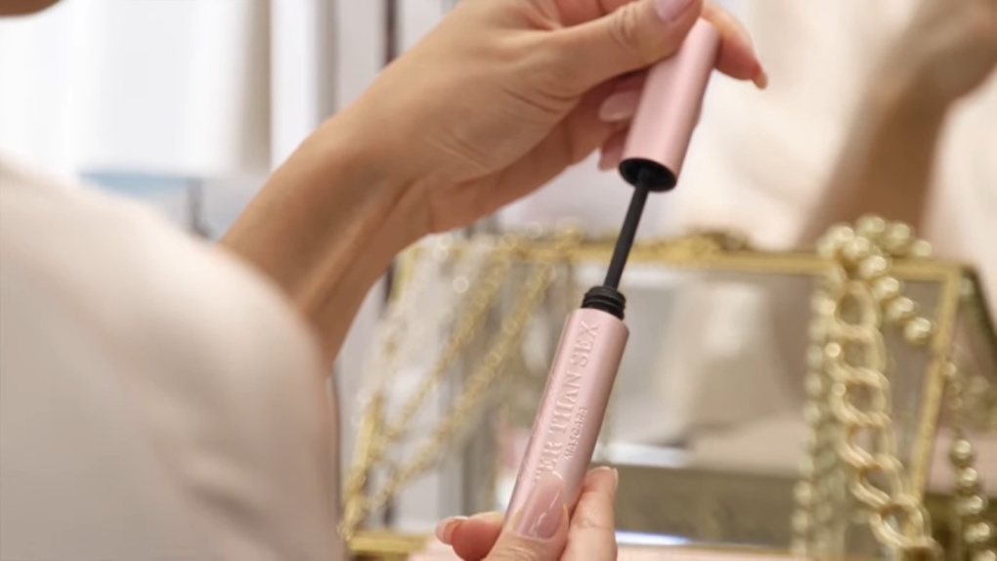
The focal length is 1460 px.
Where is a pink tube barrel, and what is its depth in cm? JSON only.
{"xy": [572, 404], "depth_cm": 42.4}
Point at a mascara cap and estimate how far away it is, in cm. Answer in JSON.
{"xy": [669, 110], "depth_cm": 47.6}
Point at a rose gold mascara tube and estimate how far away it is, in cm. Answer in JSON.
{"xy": [605, 303], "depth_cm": 43.3}
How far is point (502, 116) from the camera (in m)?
0.542
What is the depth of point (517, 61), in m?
0.524
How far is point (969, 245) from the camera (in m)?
0.683
